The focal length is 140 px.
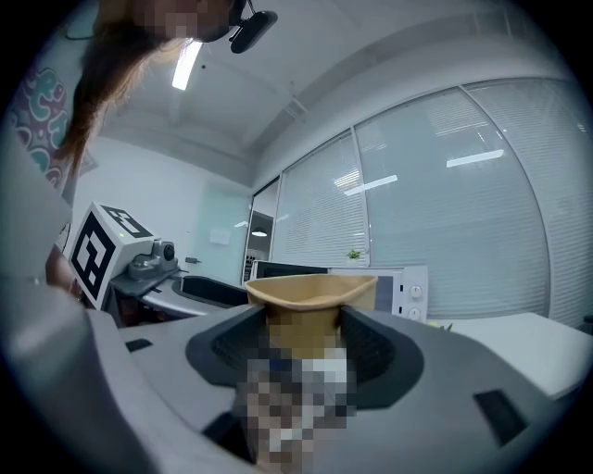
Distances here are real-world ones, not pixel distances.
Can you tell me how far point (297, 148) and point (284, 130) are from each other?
2.945ft

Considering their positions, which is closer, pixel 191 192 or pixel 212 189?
pixel 191 192

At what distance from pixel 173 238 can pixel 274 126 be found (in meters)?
2.487

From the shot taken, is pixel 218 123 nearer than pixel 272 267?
No

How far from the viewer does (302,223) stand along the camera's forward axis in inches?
52.43

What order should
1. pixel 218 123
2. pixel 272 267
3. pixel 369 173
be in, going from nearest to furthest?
1. pixel 272 267
2. pixel 369 173
3. pixel 218 123

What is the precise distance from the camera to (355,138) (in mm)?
1047

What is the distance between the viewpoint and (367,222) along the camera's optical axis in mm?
860

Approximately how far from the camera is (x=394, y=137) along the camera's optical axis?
79.2cm

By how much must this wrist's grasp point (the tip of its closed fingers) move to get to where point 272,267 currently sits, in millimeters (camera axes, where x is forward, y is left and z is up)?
(374, 85, -51)

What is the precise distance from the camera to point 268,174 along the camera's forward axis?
2122 millimetres

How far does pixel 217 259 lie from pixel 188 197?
106.2 cm

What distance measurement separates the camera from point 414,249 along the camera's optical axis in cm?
62.7

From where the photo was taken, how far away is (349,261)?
2.092ft

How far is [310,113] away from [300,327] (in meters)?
2.470

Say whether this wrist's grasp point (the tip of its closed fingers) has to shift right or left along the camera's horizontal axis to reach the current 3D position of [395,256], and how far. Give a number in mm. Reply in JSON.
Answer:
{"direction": "right", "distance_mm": 551}

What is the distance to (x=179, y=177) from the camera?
1702 mm

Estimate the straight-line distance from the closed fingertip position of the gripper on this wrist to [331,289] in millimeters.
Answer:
81

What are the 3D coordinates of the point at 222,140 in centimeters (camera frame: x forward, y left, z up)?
(223.8, 150.7, 192.9)

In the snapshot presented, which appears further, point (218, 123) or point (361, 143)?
point (218, 123)

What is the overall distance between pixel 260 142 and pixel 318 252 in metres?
2.620

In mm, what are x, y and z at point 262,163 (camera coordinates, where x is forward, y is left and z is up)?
(2440, 693, 1417)

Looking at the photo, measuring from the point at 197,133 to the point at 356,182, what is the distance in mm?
2928

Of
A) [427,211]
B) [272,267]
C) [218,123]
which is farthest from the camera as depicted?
[218,123]

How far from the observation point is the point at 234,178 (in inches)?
91.65

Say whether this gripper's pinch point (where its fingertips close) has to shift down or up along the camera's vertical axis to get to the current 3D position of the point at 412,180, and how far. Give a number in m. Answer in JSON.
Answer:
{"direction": "up", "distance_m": 0.405}

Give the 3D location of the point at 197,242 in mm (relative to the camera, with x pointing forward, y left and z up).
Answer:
(1793, 1484, -66)
